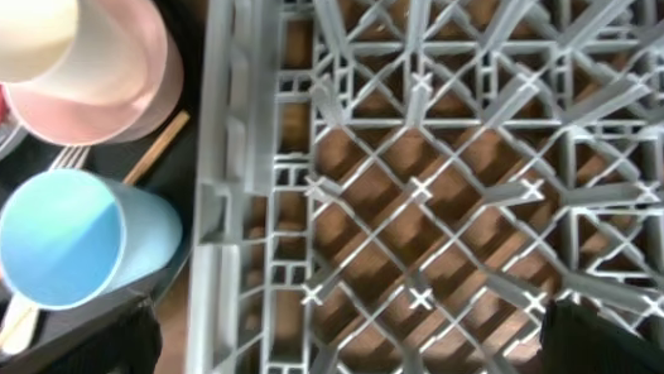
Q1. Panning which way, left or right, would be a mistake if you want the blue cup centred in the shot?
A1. Right.

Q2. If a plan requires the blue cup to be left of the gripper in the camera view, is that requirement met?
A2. Yes.

